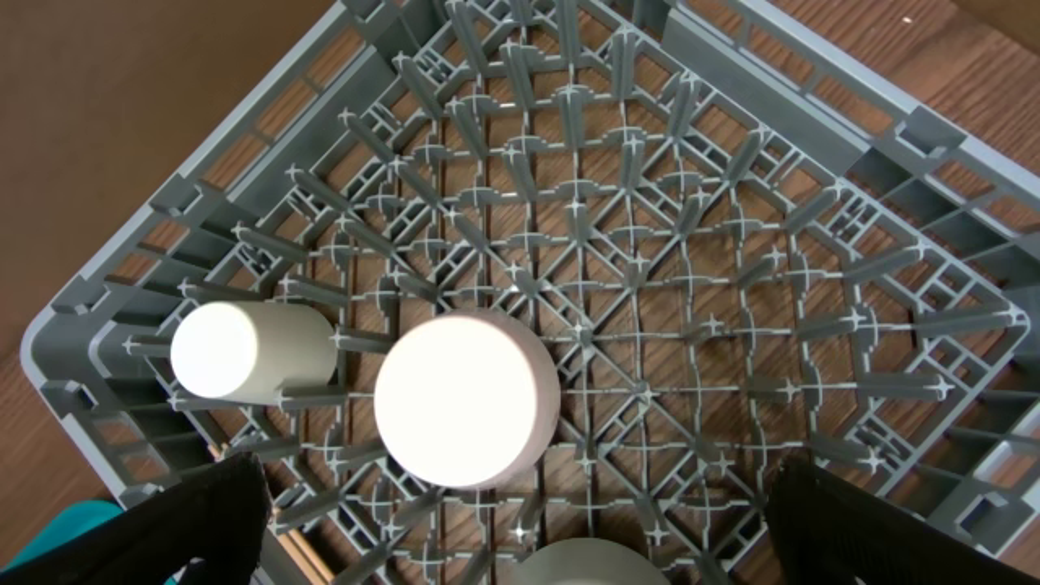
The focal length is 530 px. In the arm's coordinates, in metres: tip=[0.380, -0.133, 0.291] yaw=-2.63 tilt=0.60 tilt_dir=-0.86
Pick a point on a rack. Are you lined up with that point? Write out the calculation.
Rack: pixel (732, 309)
Where the gripper would land if lowered vertically: (572, 403)
Error right in the image ≈ 0.112 m
Error up in the image ≈ 0.066 m
Image right, in the arm's axes = (cos(yaw), sin(yaw)) = (cos(-2.63), sin(-2.63)) = (-0.872, -0.490)
Image up, in the arm's axes = (-sin(yaw), cos(yaw)) = (0.490, -0.872)
Move = error right * image right + error up * image up = 0.112 * (-0.872, -0.490) + 0.066 * (0.490, -0.872) = (-0.065, -0.112) m
New position = tip + move = (0.380, -0.133) + (-0.065, -0.112) = (0.315, -0.245) m
Length of the move = sqrt((-0.065)^2 + (-0.112)^2) = 0.129 m
Lined up (within 0.02 m)? 0.129 >= 0.02, so no
